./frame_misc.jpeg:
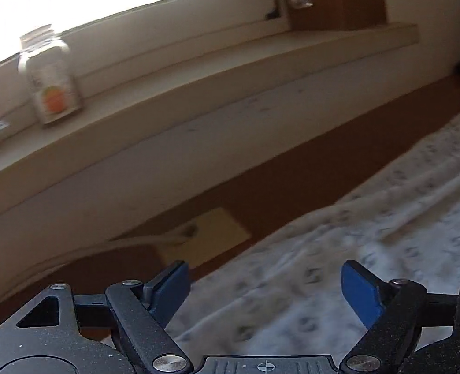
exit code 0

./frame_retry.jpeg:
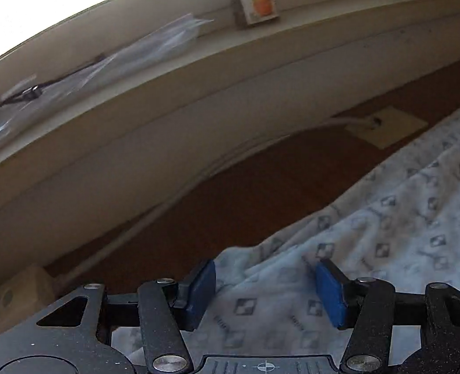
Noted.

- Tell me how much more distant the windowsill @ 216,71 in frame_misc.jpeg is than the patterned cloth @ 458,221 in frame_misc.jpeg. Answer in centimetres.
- approximately 6.5 centimetres
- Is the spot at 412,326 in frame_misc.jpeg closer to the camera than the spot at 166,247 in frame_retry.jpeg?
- yep
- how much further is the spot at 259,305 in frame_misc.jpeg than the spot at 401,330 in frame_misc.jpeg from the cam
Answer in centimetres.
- approximately 11.4 centimetres
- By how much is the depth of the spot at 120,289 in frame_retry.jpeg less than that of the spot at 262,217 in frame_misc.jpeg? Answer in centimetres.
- 4.6 centimetres
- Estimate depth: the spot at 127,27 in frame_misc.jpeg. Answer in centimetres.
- approximately 31.9 centimetres
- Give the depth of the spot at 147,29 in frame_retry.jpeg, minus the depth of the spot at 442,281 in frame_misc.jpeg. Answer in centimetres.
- 15.9 centimetres
